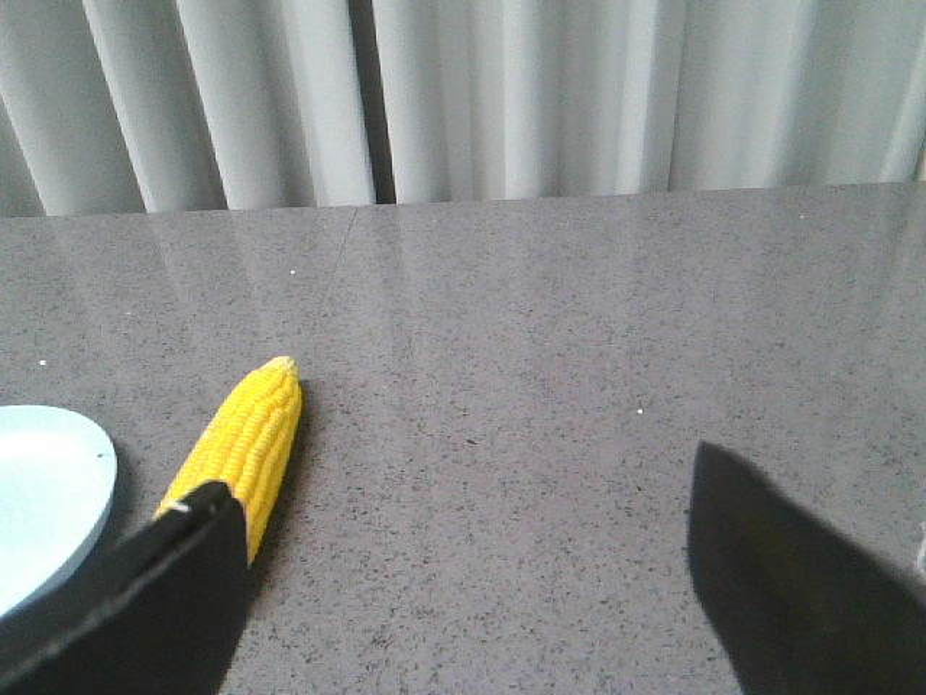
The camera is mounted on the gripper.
Input: From the gripper's fingertips, what is the position of the corn, in mm? Axes: x forward, y left, z up.
Output: (253, 115, -29)
